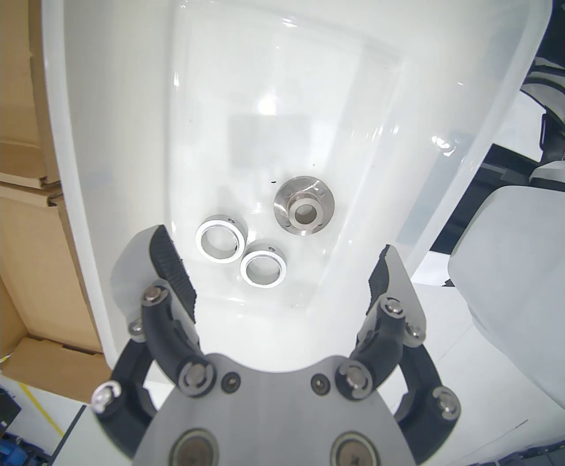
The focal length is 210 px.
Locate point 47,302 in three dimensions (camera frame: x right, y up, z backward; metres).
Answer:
(-0.320, -0.093, -0.272)

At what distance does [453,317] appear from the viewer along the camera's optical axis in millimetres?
1232

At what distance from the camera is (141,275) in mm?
81

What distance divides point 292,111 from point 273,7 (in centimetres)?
6.8

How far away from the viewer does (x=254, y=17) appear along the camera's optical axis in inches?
5.47

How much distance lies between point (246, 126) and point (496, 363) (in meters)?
2.486

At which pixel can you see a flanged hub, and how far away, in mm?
[303, 211], 182 mm

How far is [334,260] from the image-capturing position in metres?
0.231

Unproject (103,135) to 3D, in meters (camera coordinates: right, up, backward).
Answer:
(-0.144, 0.085, -0.168)

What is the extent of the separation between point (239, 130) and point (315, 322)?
0.242m

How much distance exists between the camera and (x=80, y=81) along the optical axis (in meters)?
0.134

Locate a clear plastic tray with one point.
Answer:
(133,133)

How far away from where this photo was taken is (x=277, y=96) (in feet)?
0.530

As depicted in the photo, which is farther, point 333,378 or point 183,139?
point 183,139

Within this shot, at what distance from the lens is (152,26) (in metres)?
0.141

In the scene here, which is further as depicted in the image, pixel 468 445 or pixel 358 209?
pixel 468 445

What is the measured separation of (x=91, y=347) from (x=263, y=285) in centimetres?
31.5

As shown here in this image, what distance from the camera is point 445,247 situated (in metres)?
0.574
